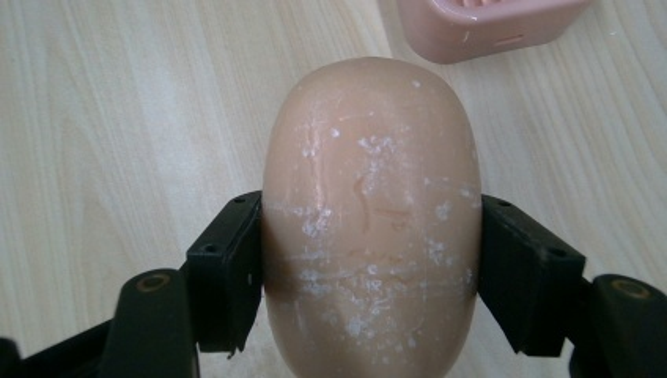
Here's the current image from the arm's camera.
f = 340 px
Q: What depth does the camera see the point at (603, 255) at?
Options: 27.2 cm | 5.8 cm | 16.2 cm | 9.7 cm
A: 16.2 cm
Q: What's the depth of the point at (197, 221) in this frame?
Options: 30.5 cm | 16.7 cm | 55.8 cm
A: 16.7 cm
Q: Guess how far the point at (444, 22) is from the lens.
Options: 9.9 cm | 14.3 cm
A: 14.3 cm
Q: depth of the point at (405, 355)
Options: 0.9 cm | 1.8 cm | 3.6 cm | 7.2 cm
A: 7.2 cm
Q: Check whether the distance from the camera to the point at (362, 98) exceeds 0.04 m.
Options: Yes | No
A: Yes
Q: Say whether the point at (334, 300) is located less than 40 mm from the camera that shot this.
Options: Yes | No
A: No
